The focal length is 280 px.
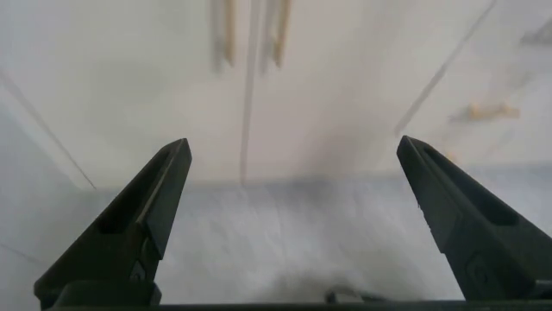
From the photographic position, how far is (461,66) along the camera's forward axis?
0.618 meters

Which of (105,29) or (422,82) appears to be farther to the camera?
(422,82)

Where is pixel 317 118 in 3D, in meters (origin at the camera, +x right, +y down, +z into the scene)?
(0.104, -0.104, 0.680)

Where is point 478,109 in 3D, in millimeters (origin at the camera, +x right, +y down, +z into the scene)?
(580, -149, 774)

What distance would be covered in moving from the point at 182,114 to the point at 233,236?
44.4 centimetres

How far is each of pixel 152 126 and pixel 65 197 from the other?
315 millimetres

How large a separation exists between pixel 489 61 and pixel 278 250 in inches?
29.41

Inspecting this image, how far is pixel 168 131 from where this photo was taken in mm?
630

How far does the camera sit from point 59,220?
2.168 ft

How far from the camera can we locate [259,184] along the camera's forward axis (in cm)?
99.6

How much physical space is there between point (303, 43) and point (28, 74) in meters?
0.483

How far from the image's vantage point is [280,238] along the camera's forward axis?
89.4cm

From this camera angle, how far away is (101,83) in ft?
1.637

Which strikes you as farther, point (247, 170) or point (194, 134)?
point (247, 170)

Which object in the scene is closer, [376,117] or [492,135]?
[376,117]

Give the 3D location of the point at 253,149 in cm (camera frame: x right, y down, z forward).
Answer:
(-6.0, -3.0, 74.2)

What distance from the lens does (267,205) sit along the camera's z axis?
95.4 cm

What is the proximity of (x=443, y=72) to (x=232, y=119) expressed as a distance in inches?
19.49

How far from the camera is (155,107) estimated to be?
0.567 metres

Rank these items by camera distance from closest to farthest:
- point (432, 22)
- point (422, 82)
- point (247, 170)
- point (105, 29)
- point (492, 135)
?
point (105, 29) < point (432, 22) < point (422, 82) < point (247, 170) < point (492, 135)

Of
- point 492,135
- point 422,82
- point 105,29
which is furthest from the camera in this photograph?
point 492,135

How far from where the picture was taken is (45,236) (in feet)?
1.994

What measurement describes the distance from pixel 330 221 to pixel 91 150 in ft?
2.406
